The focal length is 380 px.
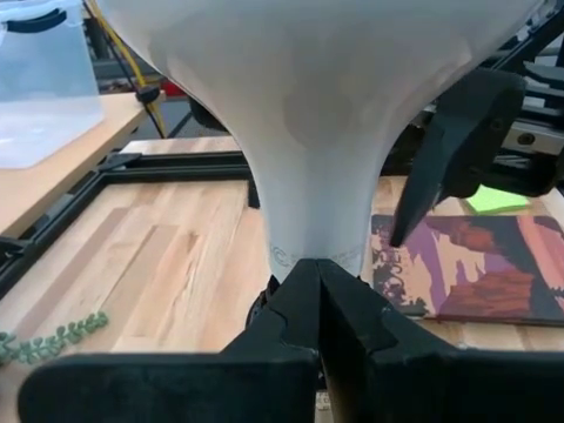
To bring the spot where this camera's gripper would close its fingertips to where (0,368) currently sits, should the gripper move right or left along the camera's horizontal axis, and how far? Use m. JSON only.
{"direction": "left", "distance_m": 0.281}

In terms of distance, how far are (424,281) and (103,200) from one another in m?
0.518

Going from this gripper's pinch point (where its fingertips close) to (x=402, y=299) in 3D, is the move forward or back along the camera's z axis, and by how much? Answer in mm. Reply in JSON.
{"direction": "forward", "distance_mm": 279}

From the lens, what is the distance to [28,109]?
701 mm

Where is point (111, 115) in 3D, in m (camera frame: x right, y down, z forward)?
(-0.419, -0.235, 0.930)

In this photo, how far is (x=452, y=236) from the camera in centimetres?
45.9

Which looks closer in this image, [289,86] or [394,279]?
[289,86]

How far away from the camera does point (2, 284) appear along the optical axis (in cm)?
45.7

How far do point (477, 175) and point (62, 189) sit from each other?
672 mm

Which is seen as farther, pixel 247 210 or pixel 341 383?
pixel 247 210

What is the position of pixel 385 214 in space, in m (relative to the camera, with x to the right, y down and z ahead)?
(0.142, 0.004, 0.517)

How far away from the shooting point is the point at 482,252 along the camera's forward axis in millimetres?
433

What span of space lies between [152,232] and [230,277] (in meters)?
0.162

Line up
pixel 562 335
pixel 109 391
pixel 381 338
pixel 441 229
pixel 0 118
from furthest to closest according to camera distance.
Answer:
pixel 0 118
pixel 441 229
pixel 562 335
pixel 381 338
pixel 109 391

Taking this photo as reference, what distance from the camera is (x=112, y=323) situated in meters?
0.412

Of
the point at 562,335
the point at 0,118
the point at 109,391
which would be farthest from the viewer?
the point at 0,118

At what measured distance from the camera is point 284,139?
0.299 feet

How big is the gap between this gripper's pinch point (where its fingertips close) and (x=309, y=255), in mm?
7

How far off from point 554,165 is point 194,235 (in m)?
0.438

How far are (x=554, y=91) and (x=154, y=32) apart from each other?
0.574 feet

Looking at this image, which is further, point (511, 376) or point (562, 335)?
point (562, 335)

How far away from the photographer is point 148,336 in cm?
39.3

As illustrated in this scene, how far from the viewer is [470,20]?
7.5cm

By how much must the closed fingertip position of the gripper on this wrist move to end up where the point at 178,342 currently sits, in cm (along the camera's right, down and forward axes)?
(-11.6, 11.3, 27.5)

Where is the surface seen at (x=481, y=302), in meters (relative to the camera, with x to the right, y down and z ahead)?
(0.197, 0.090, 0.373)

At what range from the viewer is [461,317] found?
364 millimetres

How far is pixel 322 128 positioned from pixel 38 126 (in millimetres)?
811
